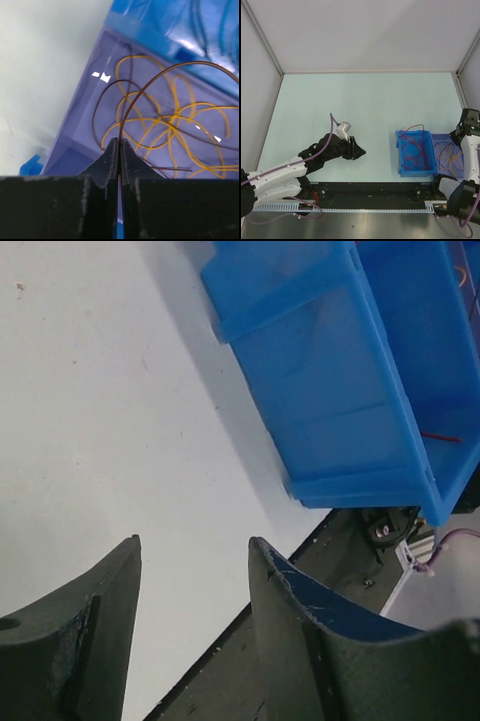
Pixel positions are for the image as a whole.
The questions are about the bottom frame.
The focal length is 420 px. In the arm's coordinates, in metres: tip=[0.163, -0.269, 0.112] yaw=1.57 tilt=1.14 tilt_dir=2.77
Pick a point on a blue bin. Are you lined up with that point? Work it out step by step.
Blue bin: at (353, 379)
Spot straight below the gripper: (79, 550)
Gap right in the picture: about 0.139 m
Gap up in the picture: about 0.106 m
Picture right, in the arm's axes = (cos(yaw), sin(yaw)) = (cos(1.57), sin(1.57)) = (0.001, 1.000)
Picture up, in the arm's axes = (-sin(yaw), cos(yaw)) = (-1.000, 0.001)
Move = gap right * picture right + gap up * picture up = 0.139 * (0.001, 1.000) + 0.106 * (-1.000, 0.001) = (-0.106, 0.139) m
Goal = tip + move = (0.163, -0.269) + (-0.106, 0.139) = (0.057, -0.130) m
Length of the move = sqrt((-0.106)^2 + 0.139^2) = 0.175 m
Lined up (within 0.02 m)? 0.175 >= 0.02, so no
